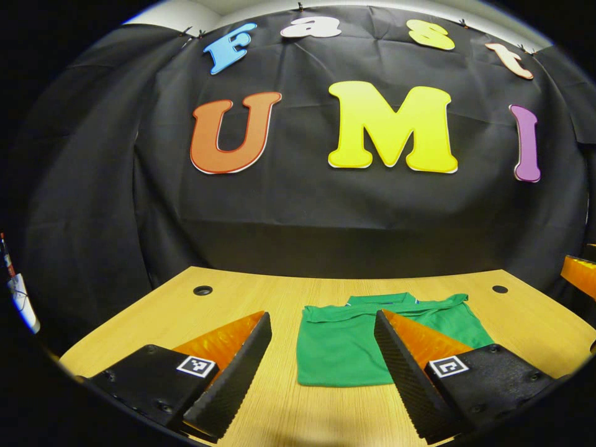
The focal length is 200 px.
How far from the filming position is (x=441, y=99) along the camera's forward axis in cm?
34.4

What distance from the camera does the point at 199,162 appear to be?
19.81 inches

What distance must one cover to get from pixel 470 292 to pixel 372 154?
496mm

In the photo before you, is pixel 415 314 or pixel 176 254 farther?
pixel 176 254

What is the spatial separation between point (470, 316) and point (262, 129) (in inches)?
28.20

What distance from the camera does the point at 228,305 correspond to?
1.330 ft

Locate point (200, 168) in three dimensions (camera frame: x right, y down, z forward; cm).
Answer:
(-28.6, -17.7, 50.6)

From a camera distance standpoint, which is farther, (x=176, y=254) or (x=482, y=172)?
(x=176, y=254)

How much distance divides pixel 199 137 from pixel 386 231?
0.607 meters

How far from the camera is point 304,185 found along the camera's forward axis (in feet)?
1.537

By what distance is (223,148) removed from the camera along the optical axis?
0.489 m

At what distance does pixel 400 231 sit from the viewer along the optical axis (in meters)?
0.447

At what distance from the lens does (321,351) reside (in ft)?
0.830

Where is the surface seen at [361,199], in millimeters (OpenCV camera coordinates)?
(147, -65, 448)

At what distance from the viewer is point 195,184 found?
0.515 m

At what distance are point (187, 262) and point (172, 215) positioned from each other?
0.186 metres

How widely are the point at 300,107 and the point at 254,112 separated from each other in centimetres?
12.7

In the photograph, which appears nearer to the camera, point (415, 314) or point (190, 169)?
point (415, 314)

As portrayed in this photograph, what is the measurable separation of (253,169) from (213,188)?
0.422 ft

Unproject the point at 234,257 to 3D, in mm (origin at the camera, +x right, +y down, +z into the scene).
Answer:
(-182, 108, 542)

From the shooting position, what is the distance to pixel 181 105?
1.518ft
